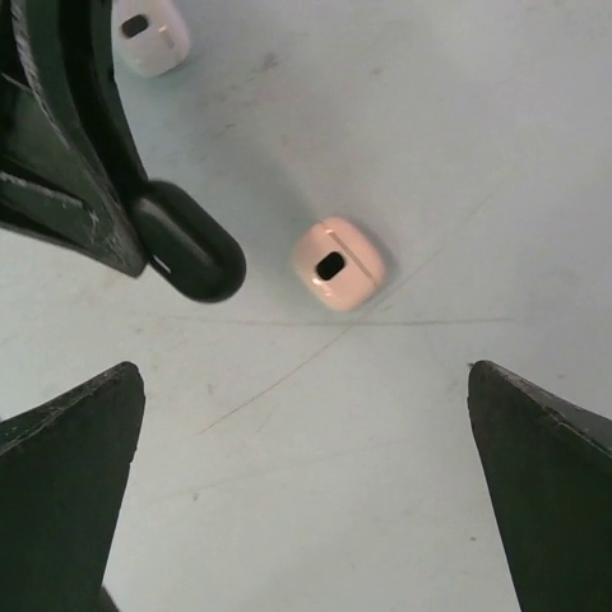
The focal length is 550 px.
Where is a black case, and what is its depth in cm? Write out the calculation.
Pixel: (188, 242)
Endpoints: (137, 196), (234, 293)
Span in the image = sqrt((234 - 137)^2 + (293 - 196)^2) = 137 px
Actual span ≈ 6.1 cm
Distance = focal length * actual span / span in the image = 550 * 6.1 / 137 = 24.5 cm
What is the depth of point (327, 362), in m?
0.332
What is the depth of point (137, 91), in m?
0.361
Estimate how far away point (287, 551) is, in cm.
31.6
